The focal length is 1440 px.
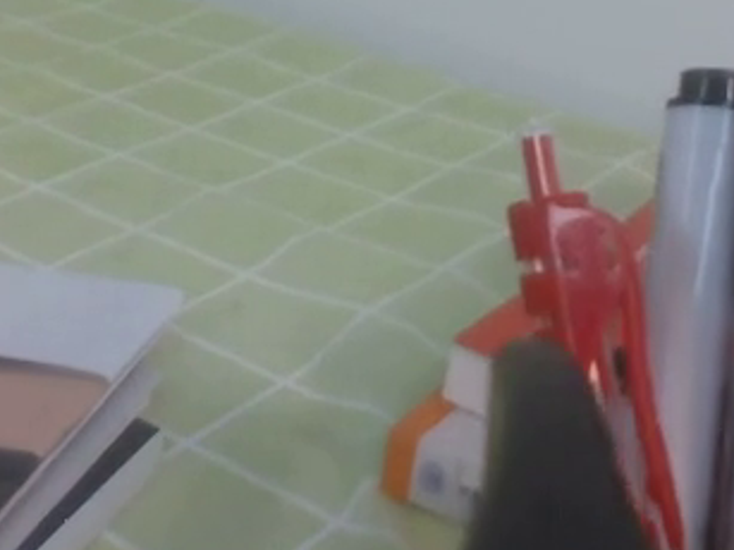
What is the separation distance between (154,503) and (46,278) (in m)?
0.073

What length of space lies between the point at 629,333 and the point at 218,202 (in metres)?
0.325

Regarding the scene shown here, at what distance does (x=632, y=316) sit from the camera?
0.670 feet

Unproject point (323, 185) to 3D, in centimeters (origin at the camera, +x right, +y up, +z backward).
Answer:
(-1.6, 3.3, -53.4)

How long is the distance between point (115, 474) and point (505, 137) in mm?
290

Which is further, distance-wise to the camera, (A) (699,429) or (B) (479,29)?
(B) (479,29)

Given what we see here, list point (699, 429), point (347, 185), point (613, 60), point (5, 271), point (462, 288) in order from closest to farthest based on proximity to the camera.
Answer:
point (699, 429) < point (5, 271) < point (462, 288) < point (347, 185) < point (613, 60)

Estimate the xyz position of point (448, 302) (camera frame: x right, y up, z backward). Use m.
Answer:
(0.026, -0.009, -0.459)

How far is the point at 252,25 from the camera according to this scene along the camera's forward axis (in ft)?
2.322

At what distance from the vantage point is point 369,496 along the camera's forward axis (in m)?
0.366

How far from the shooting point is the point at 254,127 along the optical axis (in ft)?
1.909

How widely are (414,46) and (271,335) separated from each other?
0.917 feet

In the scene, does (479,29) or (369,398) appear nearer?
(369,398)

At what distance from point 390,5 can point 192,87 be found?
0.369 feet

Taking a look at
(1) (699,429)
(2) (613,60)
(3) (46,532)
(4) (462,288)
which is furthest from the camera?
(2) (613,60)

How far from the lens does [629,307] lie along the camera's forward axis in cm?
20.5

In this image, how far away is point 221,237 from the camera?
19.24 inches

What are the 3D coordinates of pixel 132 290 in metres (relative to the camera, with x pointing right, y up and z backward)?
(-0.063, -0.004, -0.386)

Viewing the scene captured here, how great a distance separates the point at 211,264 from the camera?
472 millimetres

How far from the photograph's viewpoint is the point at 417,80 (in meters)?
0.651

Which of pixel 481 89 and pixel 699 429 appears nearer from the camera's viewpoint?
pixel 699 429

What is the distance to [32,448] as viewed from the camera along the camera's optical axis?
0.321m

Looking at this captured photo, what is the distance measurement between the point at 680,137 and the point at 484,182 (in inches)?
13.04
